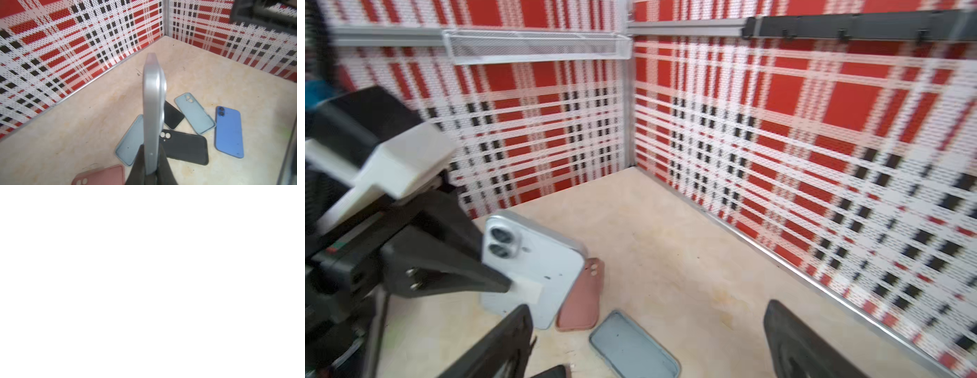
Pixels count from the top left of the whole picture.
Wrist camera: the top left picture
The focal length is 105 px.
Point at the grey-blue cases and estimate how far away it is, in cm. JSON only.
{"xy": [195, 113], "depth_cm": 37.7}
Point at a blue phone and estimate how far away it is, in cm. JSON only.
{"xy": [228, 131], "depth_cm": 32.9}
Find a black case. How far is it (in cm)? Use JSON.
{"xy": [184, 147], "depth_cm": 31.9}
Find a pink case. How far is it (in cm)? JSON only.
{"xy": [103, 176], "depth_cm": 30.2}
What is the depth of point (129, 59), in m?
0.628
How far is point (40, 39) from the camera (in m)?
0.388
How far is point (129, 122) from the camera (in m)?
0.392
